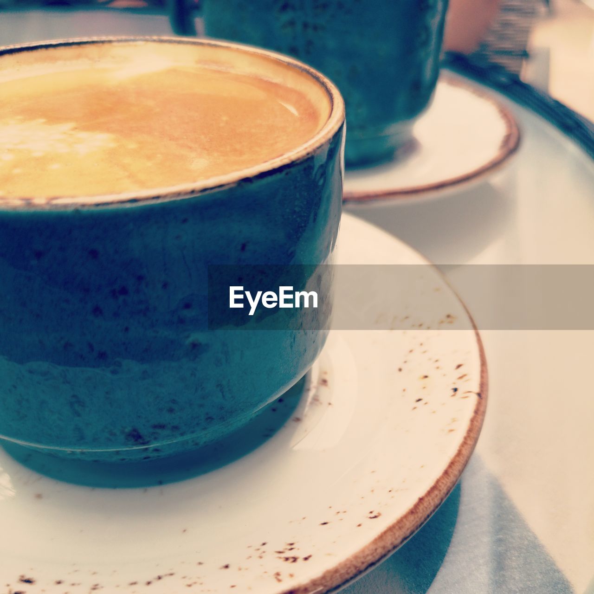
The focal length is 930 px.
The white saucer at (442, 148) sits 34.9 centimeters from the camera.
